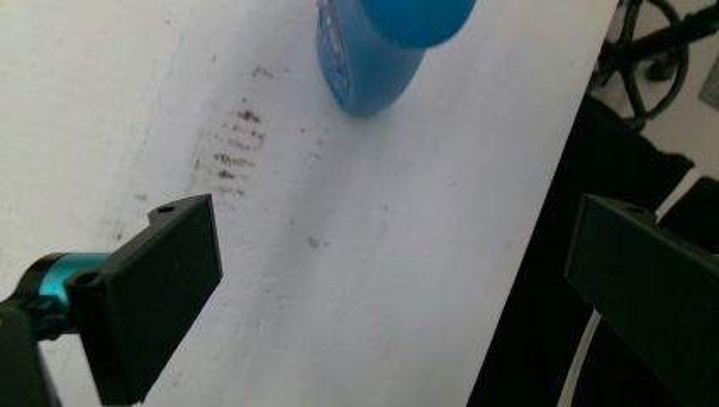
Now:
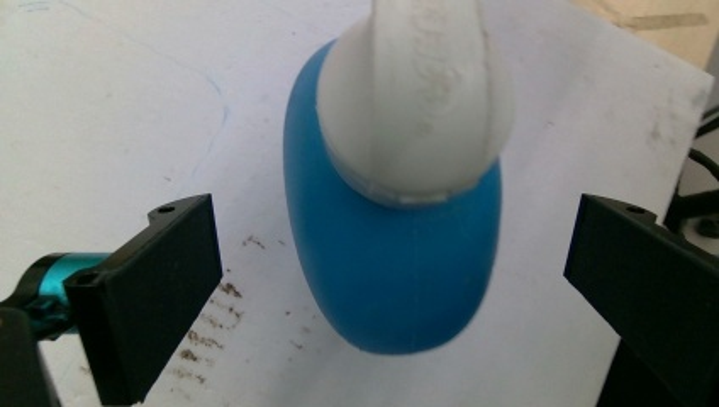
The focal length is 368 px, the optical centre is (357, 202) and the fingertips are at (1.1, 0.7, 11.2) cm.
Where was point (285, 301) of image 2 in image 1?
[299, 120]
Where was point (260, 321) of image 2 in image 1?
[280, 139]
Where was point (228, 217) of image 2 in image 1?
[233, 53]
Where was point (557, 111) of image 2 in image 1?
out of view
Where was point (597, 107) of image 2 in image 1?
out of view
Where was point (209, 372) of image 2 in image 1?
[246, 185]
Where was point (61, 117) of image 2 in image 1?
out of view
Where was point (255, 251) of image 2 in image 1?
[264, 81]
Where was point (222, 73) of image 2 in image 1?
out of view
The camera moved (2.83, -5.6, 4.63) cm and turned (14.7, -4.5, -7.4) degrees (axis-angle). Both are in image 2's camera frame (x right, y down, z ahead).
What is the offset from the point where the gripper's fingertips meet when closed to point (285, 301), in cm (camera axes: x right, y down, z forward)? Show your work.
Same point in image 1: (299, 120)
Lens distortion: small
Without the rotation = (299, 120) rotated by (-14.7, 4.5, 7.4) degrees = (334, 211)
Parallax in y = 211 - 301 = -90 px
Pixels from centre = 211 - 202 = 9 px
Depth = (focal length × move down - pixels from centre × move ahead) / parallax = (368 × (-5.6) - 9 × 4.63) / (-90) = (-2060.8 - 41.67) / (-90) = -2102.47 / (-90) = 23.4 cm
Right of the camera = (x - centre x) × depth / focal length = (285 - 357) × 23.4 / 368 = -4.6 cm
Down from the camera = (y - centre y) × depth / focal length = (301 - 202) × 23.4 / 368 = 6.3 cm
Offset = (right, down, depth) - fingertips = (-4.6, 6.3, 23.4) - (1.1, 0.7, 11.2) = (-5.7, 5.6, 12.2) cm
Between the fingers? no
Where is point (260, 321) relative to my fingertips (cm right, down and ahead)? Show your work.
Same point in image 1: (280, 139)
Lens distortion: small
Without the rotation = (280, 139) rotated by (-14.7, 4.5, 7.4) degrees = (313, 227)
Parallax in y = 227 - 321 = -94 px
Pixels from centre = 227 - 202 = 25 px
Depth = (focal length × move down - pixels from centre × move ahead) / parallax = (368 × (-5.6) - 25 × 4.63) / (-94) = (-2060.8 - 115.75) / (-94) = -2176.55 / (-94) = 23.2 cm
Right of the camera = (x - centre x) × depth / focal length = (260 - 357) × 23.2 / 368 = -6.1 cm
Down from the camera = (y - centre y) × depth / focal length = (321 - 202) × 23.2 / 368 = 7.5 cm
Offset = (right, down, depth) - fingertips = (-6.1, 7.5, 23.2) - (1.1, 0.7, 11.2) = (-7.2, 6.8, 12.0) cm
Between the fingers? no
